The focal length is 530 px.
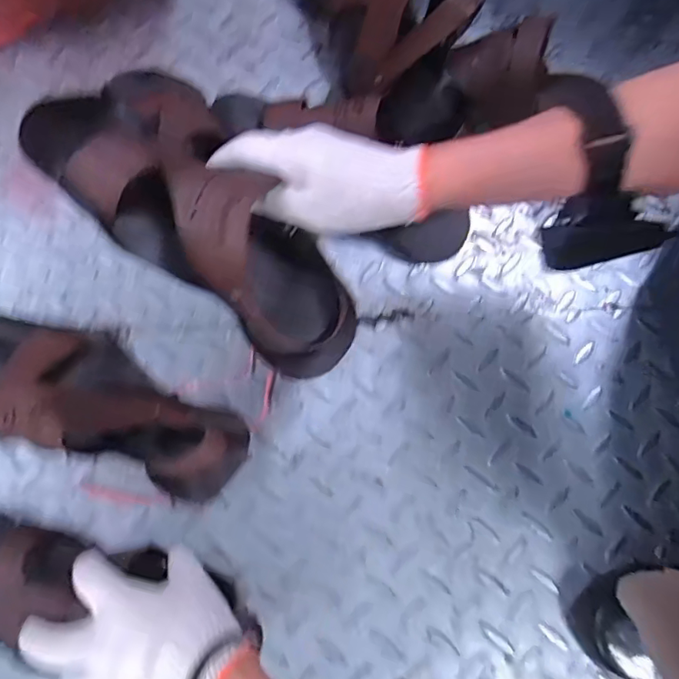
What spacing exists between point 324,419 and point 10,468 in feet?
0.907

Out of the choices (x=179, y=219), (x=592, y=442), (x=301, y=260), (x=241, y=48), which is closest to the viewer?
(x=179, y=219)

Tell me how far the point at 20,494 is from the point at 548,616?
458 millimetres

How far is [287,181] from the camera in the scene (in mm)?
343

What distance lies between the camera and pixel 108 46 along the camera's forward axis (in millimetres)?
524

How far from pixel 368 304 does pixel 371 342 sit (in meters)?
0.037

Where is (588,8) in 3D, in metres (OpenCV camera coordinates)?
(0.291, -0.389, 0.603)

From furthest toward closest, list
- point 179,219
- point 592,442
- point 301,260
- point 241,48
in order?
point 241,48, point 592,442, point 301,260, point 179,219

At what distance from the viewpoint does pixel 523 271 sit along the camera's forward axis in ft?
1.727

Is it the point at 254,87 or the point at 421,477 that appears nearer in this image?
the point at 421,477

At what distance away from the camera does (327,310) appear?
398mm

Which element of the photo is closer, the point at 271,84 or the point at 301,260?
the point at 301,260

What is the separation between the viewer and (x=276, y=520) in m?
0.466

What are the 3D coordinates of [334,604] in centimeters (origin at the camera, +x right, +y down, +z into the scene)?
(-0.5, 22.0, 46.0)

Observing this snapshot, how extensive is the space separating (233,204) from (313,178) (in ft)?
0.181

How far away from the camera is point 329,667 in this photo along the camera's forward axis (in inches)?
17.67

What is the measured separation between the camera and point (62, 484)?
0.453 m

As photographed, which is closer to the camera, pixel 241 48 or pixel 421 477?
pixel 421 477

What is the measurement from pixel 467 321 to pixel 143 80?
40.5 cm

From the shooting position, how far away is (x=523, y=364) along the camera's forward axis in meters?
0.510

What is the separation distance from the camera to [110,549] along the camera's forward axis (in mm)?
438

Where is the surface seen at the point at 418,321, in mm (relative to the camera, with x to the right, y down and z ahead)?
(75, -19, 510)

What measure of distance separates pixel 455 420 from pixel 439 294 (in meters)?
0.120
